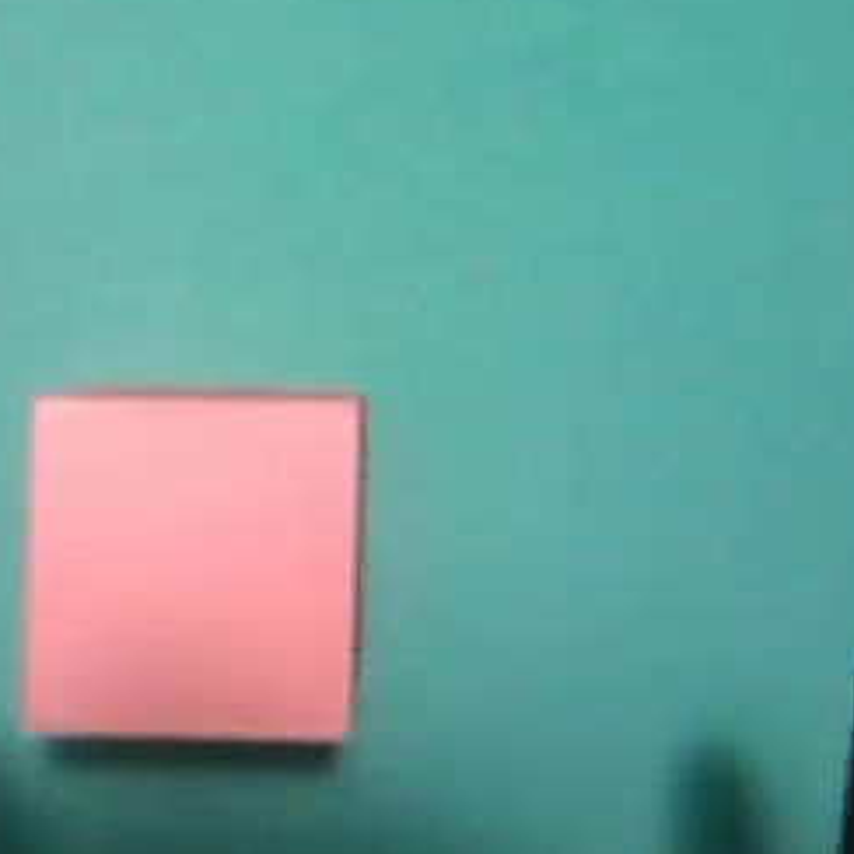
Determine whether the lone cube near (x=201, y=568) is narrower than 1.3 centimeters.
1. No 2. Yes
1.
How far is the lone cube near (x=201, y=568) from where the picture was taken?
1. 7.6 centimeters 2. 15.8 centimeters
2.
